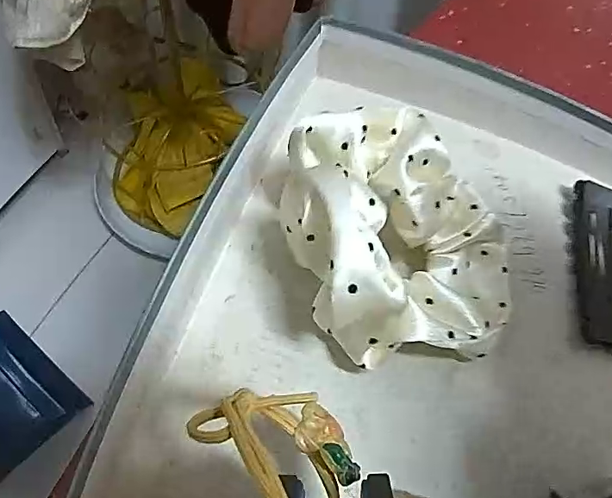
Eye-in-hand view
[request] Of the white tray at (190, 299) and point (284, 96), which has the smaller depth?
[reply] white tray at (190, 299)
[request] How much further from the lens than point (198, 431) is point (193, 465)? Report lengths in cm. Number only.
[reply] 2.2
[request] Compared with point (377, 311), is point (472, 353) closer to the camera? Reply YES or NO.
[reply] NO
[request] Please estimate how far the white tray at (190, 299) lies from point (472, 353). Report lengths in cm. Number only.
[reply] 9.9
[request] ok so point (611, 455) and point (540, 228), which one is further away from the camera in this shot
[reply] point (540, 228)
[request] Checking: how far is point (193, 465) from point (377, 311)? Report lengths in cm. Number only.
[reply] 7.7
